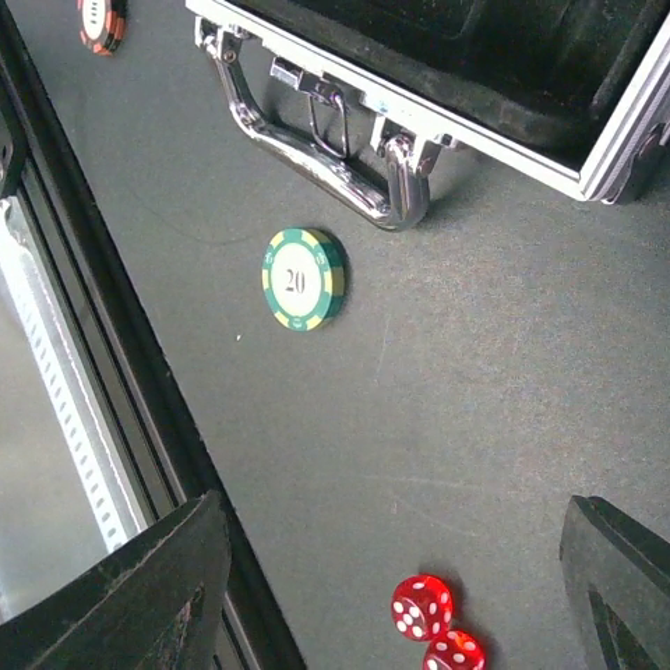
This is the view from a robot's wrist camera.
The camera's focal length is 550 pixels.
[request] If the gripper ignored the item closer to the image's bottom edge, which of the case handle or the green chip near (304, 279) would it pick?
Options: the case handle | the green chip
[reply] the case handle
[request] A scan reads the image's pixels row by row starting from the bottom. Which does it reach first, the case handle or the green chip near (304, 279)?
Options: the case handle | the green chip
[reply] the green chip
